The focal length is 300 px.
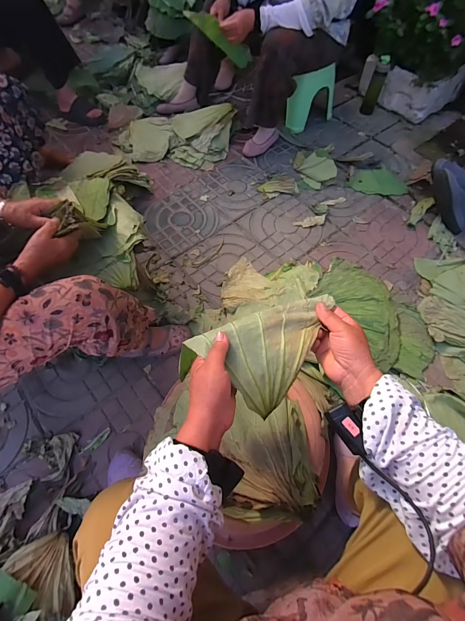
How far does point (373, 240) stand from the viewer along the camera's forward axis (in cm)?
127.2

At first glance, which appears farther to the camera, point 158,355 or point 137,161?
point 137,161

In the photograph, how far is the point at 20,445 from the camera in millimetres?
845

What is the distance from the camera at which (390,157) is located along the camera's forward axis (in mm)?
1512

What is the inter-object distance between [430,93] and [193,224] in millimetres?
1416

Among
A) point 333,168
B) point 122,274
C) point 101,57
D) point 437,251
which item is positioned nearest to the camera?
point 122,274

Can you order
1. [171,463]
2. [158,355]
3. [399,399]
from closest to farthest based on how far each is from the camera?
1. [171,463]
2. [399,399]
3. [158,355]

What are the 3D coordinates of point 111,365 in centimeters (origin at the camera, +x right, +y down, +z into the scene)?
(-37.9, 17.2, 95.4)

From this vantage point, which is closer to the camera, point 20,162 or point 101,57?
point 20,162

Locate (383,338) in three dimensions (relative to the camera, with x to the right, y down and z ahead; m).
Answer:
(0.506, 0.094, 1.021)

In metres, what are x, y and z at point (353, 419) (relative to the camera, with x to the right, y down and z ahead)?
(0.167, 0.150, 0.420)

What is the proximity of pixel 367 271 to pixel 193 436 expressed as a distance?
3.390 feet

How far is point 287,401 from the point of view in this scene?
2.354 feet

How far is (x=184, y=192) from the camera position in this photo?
4.507 feet

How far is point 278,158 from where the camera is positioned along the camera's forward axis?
1506mm

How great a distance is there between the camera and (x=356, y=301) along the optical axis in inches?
41.81

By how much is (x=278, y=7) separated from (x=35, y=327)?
1360mm

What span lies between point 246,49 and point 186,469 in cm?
147.9

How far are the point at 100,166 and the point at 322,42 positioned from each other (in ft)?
3.574

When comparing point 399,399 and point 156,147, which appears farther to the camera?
point 156,147

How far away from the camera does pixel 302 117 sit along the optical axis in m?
1.581

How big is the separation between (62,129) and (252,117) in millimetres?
1012

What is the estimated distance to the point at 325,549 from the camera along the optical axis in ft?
2.463
